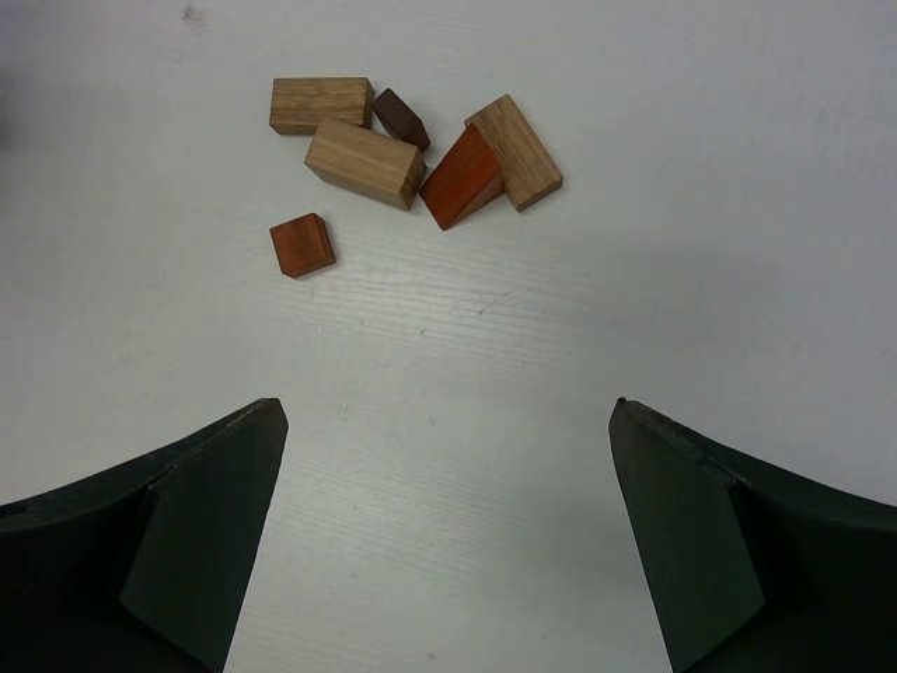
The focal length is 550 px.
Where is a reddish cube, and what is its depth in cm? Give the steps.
Location: (302, 246)
Edge pixels: (294, 218), (312, 273)
Size in the image = √((312 − 294)² + (273 − 218)²) = 58 px
Real size ≈ 3.3 cm
Distance = focal length × real size ÷ size in the image = 550 × 3.3 ÷ 58 = 31.3 cm
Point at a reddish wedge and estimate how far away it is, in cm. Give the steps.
Location: (463, 181)
Edge pixels: (445, 156), (480, 208)
Size in the image = √((480 − 445)² + (208 − 156)²) = 63 px
Real size ≈ 3.4 cm
Distance = focal length × real size ÷ size in the image = 550 × 3.4 ÷ 63 = 29.7 cm
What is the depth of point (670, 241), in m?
0.304
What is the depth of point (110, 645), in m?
0.075
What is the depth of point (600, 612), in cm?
29.5
